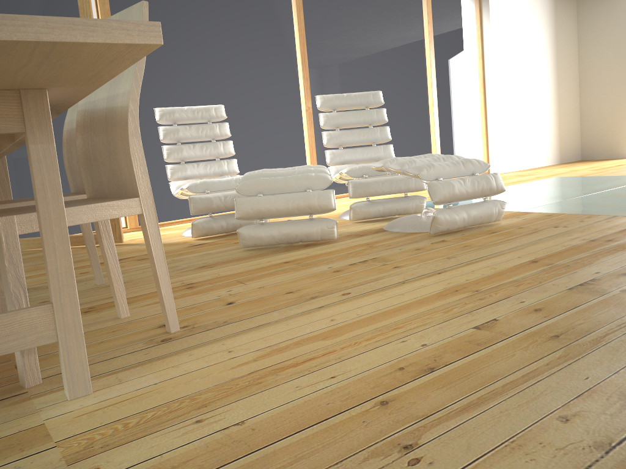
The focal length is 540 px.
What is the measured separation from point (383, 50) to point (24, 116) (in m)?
5.28

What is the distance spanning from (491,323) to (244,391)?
727 millimetres

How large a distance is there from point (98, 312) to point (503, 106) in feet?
20.7

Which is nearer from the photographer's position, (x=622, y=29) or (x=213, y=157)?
(x=213, y=157)

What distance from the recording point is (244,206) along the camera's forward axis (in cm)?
301

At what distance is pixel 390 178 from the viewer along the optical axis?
374 centimetres

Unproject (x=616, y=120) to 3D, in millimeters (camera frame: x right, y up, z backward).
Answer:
(4371, 1408, -7804)

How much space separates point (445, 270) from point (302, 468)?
1411 millimetres

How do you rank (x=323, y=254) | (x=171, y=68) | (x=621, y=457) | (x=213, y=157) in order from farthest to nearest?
(x=171, y=68) → (x=213, y=157) → (x=323, y=254) → (x=621, y=457)

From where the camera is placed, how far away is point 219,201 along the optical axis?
364 centimetres

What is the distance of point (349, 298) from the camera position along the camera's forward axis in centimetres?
191

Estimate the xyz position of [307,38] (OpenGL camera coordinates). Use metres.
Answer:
(-0.06, 1.80, -5.40)

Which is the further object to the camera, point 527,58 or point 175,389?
point 527,58

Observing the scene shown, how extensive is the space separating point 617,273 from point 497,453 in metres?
1.28

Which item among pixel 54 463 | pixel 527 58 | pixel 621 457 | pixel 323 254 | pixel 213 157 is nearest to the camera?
pixel 621 457

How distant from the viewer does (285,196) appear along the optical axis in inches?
119

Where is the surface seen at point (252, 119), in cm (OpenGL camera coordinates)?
(-57, 93, -508)

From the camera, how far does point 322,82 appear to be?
554cm

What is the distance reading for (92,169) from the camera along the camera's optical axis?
1774mm

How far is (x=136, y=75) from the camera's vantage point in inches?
62.9

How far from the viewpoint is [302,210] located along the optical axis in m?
3.02

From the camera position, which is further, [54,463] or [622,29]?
[622,29]

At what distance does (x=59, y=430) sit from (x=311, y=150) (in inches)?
178
